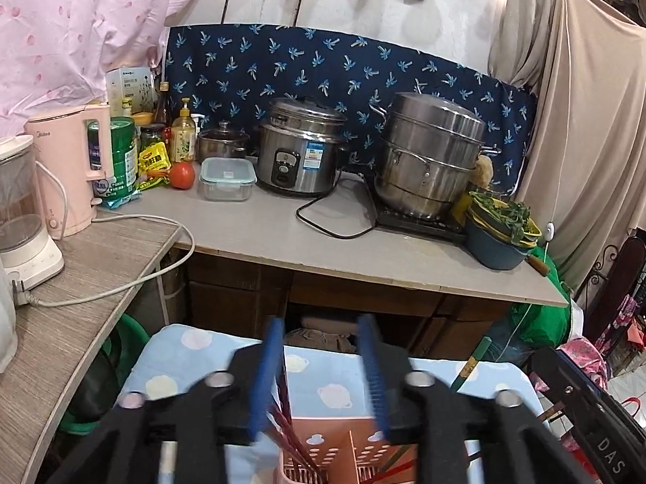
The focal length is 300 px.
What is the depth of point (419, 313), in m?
0.822
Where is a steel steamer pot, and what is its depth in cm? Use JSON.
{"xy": [430, 158], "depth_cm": 69.4}
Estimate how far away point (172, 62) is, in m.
0.880
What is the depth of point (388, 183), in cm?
79.8
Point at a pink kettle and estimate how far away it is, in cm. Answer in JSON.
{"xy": [70, 172], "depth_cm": 40.9}
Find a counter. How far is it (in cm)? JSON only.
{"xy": [318, 240], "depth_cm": 67.6}
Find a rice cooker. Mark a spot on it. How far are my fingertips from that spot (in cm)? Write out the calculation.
Where the fingertips would meet: pixel (318, 322), depth: about 13.1 cm
Rice cooker: pixel (299, 153), depth: about 77.5 cm
Ahead = object depth - fingertip depth = 77.5 - 13.1 = 64.4 cm
Right of the fingertips: about -5.2 cm
Down from the fingertips: about -27.8 cm
Total distance = sqrt(ahead^2 + right^2 + down^2) = sqrt(64.4^2 + (-5.2)^2 + (-27.8)^2) = 70.3 cm
